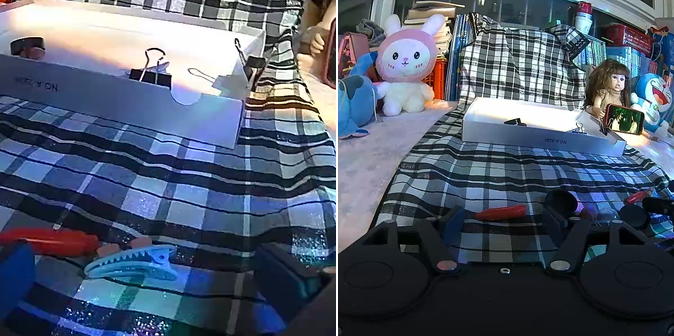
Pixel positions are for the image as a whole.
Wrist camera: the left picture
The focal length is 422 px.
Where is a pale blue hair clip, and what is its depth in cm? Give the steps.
Pixel: (131, 263)
Opposite edges: (90, 262), (170, 262)
Size in pixels = 170 - 90 = 80 px
True size: about 3.4 cm
Distance from the camera = focal length * true size / size in pixels = 422 * 3.4 / 80 = 17.9 cm
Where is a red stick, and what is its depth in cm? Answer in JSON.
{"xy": [47, 240], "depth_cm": 17.8}
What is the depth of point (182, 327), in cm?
14.9
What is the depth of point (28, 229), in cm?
18.4
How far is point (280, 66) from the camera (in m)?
0.44
